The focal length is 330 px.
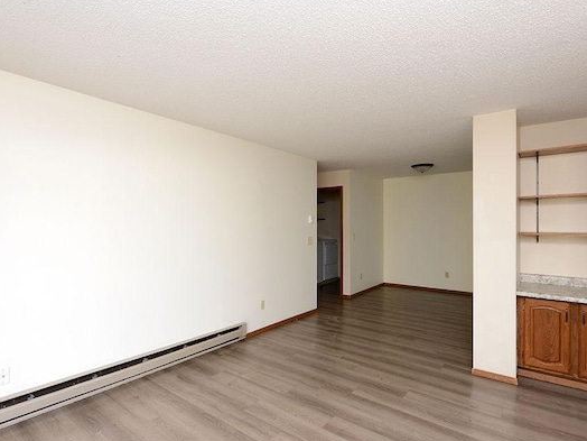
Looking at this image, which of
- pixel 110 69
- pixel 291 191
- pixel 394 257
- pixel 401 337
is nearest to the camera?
pixel 110 69

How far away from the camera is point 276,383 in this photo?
2851mm

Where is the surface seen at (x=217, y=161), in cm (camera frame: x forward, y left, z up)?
(368, 83, 65)

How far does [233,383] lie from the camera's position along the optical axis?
2854 millimetres

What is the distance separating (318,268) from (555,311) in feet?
15.0

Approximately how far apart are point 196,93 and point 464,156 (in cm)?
398

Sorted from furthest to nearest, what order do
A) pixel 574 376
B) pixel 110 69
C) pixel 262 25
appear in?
pixel 574 376 → pixel 110 69 → pixel 262 25

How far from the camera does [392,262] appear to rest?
7.02m

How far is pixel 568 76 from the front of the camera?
219 cm

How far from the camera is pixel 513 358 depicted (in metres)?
2.80

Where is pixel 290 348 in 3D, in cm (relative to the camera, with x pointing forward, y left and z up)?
(366, 3, -142)

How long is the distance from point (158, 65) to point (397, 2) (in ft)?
4.81

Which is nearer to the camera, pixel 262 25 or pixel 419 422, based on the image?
pixel 262 25

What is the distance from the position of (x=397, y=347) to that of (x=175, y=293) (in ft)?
7.99

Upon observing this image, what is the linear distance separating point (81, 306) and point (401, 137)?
11.5 feet

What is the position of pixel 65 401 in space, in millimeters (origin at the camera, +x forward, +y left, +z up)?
(2472, 1688, -1340)

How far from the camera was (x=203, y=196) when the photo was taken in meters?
3.52

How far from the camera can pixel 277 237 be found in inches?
175

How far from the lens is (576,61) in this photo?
199 cm

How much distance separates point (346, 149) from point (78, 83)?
2.98 m

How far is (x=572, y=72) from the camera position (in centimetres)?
213

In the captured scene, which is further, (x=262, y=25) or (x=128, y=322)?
(x=128, y=322)
